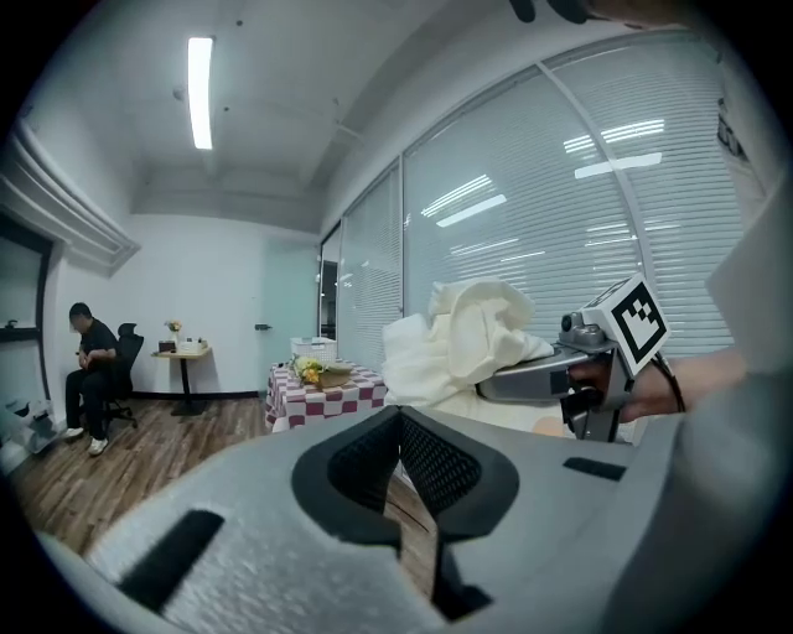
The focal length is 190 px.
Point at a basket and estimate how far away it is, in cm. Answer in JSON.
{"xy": [312, 351], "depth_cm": 106.1}
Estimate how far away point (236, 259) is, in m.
2.03
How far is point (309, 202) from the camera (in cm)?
269.1
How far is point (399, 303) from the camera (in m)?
1.17
